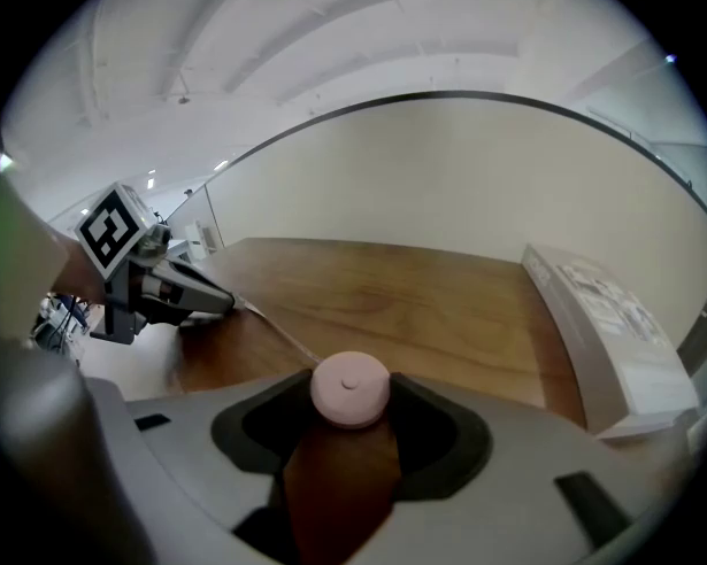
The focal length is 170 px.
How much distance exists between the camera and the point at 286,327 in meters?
0.16

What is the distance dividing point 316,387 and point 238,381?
77 mm

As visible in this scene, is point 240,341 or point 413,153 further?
point 413,153

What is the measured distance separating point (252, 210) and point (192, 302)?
1.517 ft

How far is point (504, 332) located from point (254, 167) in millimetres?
623

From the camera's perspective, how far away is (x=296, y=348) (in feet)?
0.46

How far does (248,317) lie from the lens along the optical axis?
0.18 meters

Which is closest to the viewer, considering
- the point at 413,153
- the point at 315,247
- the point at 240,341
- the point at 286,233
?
the point at 240,341

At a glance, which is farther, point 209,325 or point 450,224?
point 450,224

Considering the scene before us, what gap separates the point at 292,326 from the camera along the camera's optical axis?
0.542 ft

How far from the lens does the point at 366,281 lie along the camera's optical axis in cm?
22.3

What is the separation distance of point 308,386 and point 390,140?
0.34m

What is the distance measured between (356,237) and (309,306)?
0.727 ft

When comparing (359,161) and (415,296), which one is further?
(359,161)

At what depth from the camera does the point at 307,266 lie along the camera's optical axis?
0.924 feet

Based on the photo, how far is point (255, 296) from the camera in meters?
0.22

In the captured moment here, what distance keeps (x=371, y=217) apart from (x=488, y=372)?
0.31m

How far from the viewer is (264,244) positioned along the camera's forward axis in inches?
17.79

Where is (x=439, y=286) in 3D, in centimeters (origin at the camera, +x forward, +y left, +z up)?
(19.8, -10.5, -0.5)

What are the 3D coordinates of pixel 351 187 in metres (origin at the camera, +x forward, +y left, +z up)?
(0.315, 0.004, 0.186)

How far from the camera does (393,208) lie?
0.30 m

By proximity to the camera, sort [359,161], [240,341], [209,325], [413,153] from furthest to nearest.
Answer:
[359,161], [413,153], [209,325], [240,341]

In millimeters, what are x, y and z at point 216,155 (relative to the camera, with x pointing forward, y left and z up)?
(2812, 3116, 2930)
